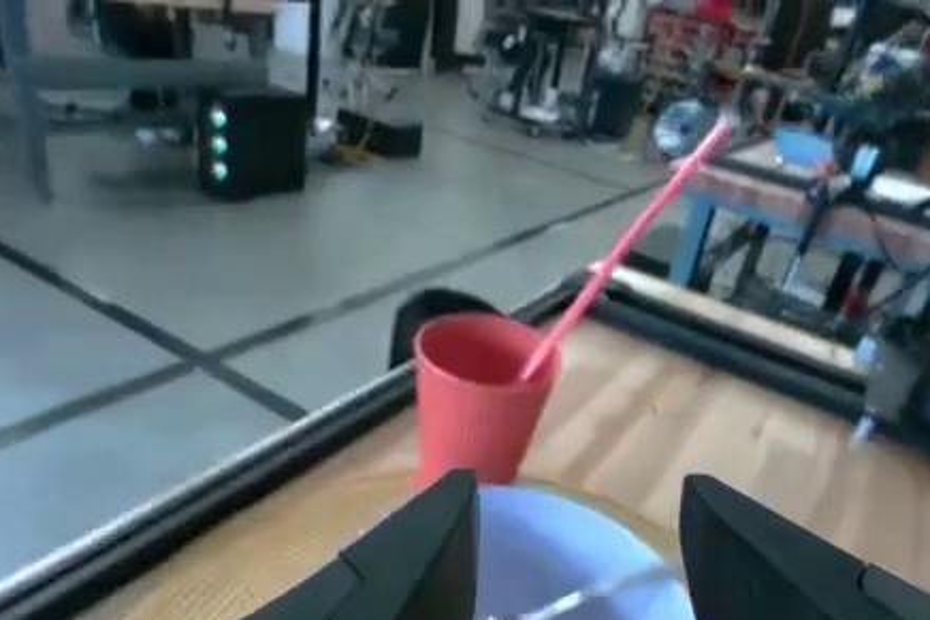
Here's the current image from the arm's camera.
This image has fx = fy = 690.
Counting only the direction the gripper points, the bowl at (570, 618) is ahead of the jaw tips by 19.0 cm.
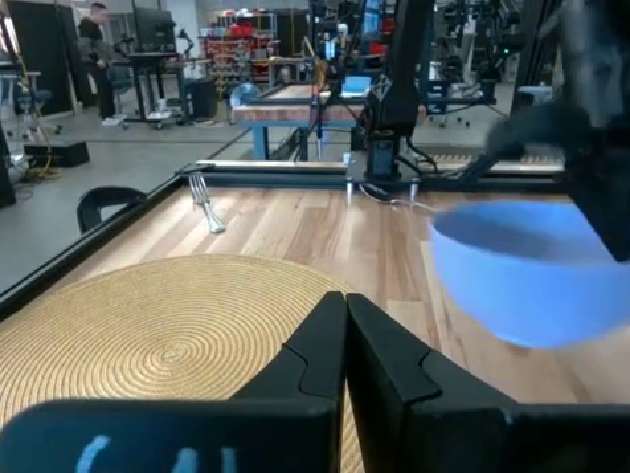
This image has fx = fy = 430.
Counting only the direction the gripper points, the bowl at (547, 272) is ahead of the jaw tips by 13.6 cm.
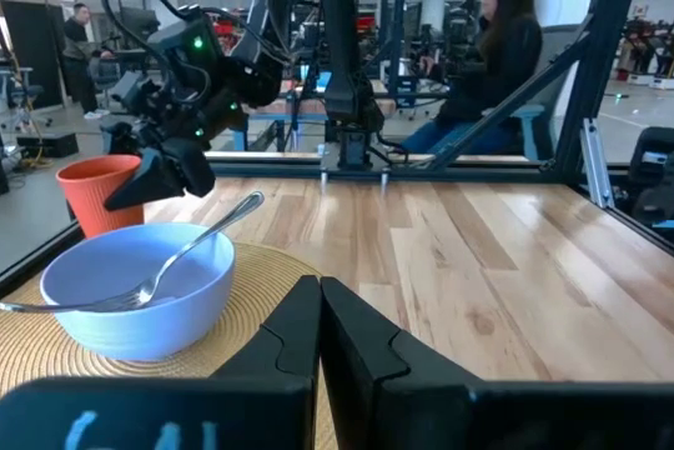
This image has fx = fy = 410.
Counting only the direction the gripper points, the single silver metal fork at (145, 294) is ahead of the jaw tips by 23.8 cm.
